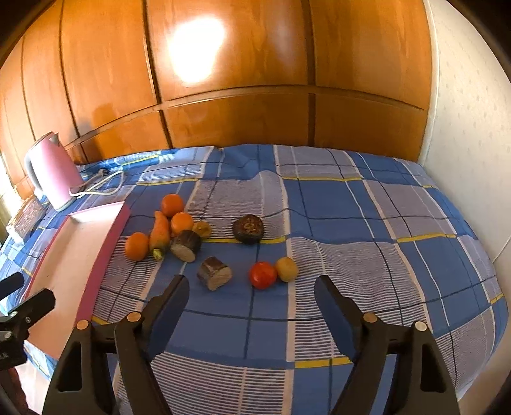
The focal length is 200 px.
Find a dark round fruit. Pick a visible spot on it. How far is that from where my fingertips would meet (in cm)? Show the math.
Where the fingertips would meet: pixel (253, 276), depth ≈ 12.9 cm
Dark round fruit: pixel (247, 228), depth ≈ 25.3 cm
Forward = object depth - fingertip depth = 25.3 - 12.9 = 12.4 cm
Right of the fingertips ≈ -0.6 cm
Down from the fingertips ≈ -2.9 cm
Total distance = sqrt(forward^2 + right^2 + down^2) = sqrt(12.4^2 + (-0.6)^2 + (-2.9)^2) = 12.7 cm
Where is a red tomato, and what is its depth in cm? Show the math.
Pixel: (263, 274)
Opposite edges: (251, 283), (273, 266)
Span in pixels = sqrt((273 - 251)^2 + (283 - 266)^2) = 28 px
Actual span ≈ 2.9 cm
Depth = focal length * actual span / span in pixels = 200 * 2.9 / 28 = 20.7 cm
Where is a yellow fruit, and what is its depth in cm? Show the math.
Pixel: (286, 268)
Opposite edges: (277, 273), (296, 265)
Span in pixels = sqrt((296 - 277)^2 + (273 - 265)^2) = 21 px
Actual span ≈ 2.2 cm
Depth = focal length * actual span / span in pixels = 200 * 2.2 / 21 = 21.0 cm
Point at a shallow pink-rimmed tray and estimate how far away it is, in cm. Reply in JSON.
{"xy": [86, 254], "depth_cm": 25.5}
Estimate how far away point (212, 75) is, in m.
0.368
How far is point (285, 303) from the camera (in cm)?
19.0
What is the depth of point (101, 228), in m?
0.301
